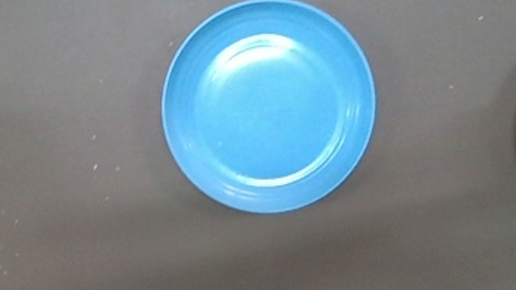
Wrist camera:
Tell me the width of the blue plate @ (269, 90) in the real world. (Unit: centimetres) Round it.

20 cm

